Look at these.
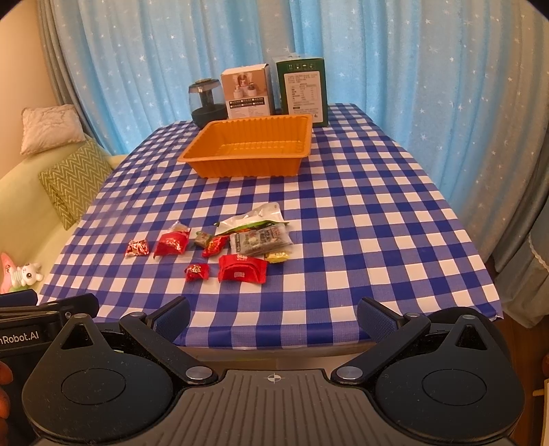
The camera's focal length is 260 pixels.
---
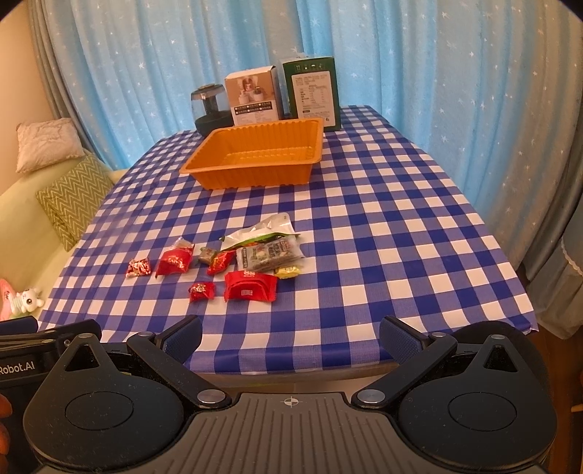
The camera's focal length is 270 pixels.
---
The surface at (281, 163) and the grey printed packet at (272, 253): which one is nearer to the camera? the grey printed packet at (272, 253)
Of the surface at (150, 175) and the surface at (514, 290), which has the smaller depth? the surface at (514, 290)
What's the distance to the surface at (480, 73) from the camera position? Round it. 61 cm
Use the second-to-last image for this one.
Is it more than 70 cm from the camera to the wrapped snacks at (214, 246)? nope
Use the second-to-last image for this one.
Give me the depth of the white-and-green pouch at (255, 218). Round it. 39 cm
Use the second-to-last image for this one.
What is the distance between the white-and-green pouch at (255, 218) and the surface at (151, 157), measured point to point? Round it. 49 cm
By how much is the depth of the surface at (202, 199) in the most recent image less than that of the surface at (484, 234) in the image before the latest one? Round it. 50 cm
